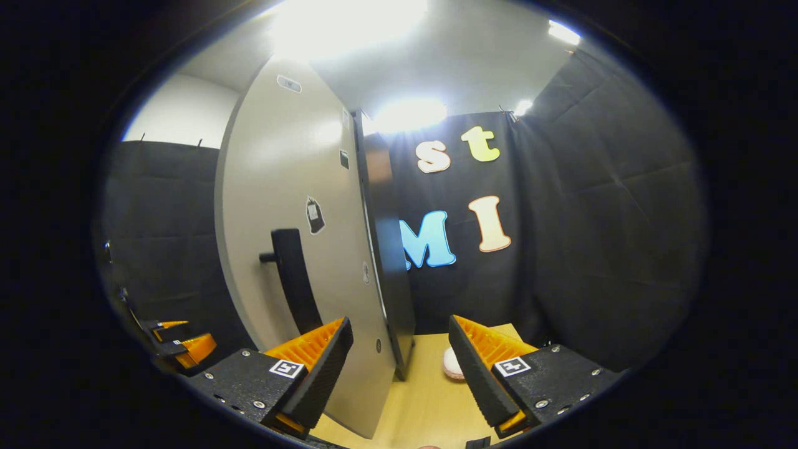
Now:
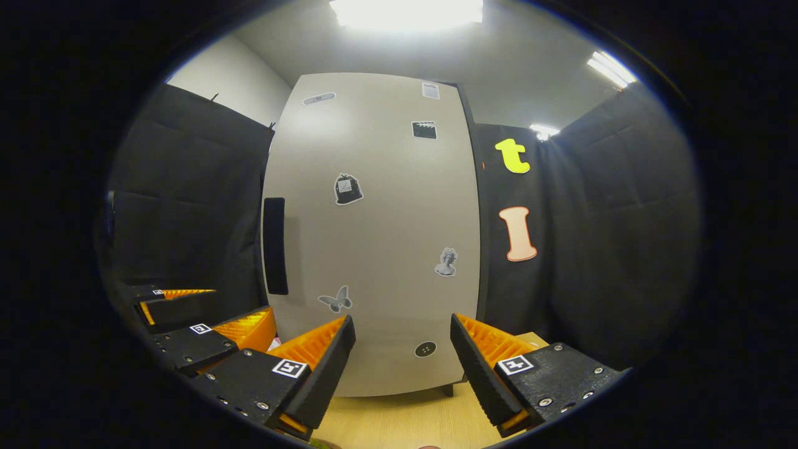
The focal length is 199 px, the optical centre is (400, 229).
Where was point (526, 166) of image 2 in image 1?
[495, 152]
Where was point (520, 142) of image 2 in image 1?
[488, 128]
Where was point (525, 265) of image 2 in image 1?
[499, 256]
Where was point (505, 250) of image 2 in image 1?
[476, 241]
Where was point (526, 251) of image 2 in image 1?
[499, 240]
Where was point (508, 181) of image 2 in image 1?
[476, 171]
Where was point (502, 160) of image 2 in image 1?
[469, 150]
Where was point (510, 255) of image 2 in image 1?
[482, 247]
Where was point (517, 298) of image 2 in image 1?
[495, 287]
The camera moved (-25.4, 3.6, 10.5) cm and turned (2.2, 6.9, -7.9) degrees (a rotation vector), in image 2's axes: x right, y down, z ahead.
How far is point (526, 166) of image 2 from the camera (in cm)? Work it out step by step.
Match in image 1: (495, 152)
Lens distortion: too large to triangulate
Depth by eye ≈ 96.0 cm
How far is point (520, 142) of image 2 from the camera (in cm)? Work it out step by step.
Match in image 1: (488, 128)
Lens distortion: too large to triangulate
Depth by eye ≈ 101.4 cm
